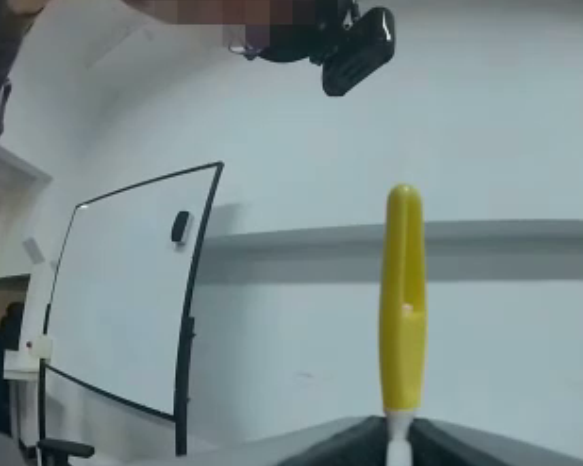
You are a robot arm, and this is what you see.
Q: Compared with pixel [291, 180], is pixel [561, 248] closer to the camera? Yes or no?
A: yes
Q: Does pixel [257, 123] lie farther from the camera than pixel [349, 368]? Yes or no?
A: yes
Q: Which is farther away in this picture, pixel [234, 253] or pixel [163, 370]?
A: pixel [234, 253]
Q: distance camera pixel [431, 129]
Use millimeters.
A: 978 mm
